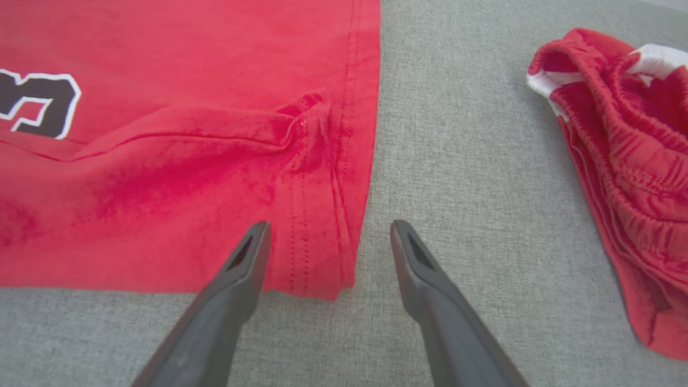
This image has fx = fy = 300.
**Question:** Say the depth of point column 293, row 208.
(a) 4.8in
(b) 2.7in
**Answer:** a

**Question:** Length of the straight line joining point column 665, row 122 and point column 293, row 208?
(a) 1.3in
(b) 2.2in
(c) 3.9in
(d) 6.9in
**Answer:** d

**Question:** Estimate the camera's range to point column 665, row 122.
(a) 7.8in
(b) 16.3in
(c) 11.2in
(d) 5.4in
**Answer:** d

**Question:** Is point column 466, row 191 nearer to the camera than point column 305, row 298, or the other way round?
(a) point column 305, row 298
(b) point column 466, row 191
**Answer:** a

**Question:** So how far is point column 147, row 197 from point column 466, row 191?
(a) 7.9in
(b) 5.5in
**Answer:** b

**Question:** How far off is point column 147, row 197 from whoever took this picture?
(a) 2.5in
(b) 4.7in
**Answer:** b

**Question:** Kindly provide the distance between point column 462, row 135 and point column 597, row 147.
(a) 2.3in
(b) 1.6in
(c) 1.1in
**Answer:** a

